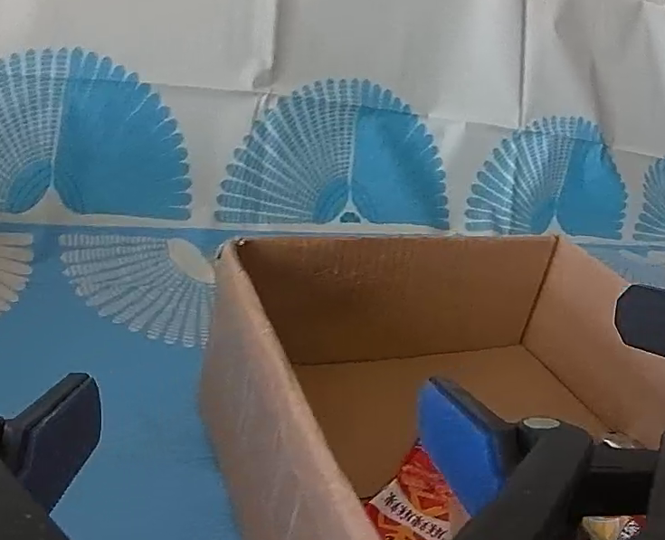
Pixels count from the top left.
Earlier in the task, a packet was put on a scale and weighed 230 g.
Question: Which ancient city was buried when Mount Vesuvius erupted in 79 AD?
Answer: Pompeii was buried by the eruption, along with nearby towns such as Herculaneum.

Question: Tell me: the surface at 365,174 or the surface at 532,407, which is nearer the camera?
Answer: the surface at 532,407

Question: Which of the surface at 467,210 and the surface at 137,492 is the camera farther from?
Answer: the surface at 467,210

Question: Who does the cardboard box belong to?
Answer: Can't tell from the photo

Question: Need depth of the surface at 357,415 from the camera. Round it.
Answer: 18 inches

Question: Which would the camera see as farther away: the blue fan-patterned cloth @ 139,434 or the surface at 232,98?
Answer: the surface at 232,98

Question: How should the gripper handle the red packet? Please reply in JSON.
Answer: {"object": "red packet", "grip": "gentle", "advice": "Hold it lightly so the contents aren't crushed, and lift it clear of the box walls."}

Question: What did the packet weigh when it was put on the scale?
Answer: 230 g

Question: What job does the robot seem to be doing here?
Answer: Packing or unpacking a box

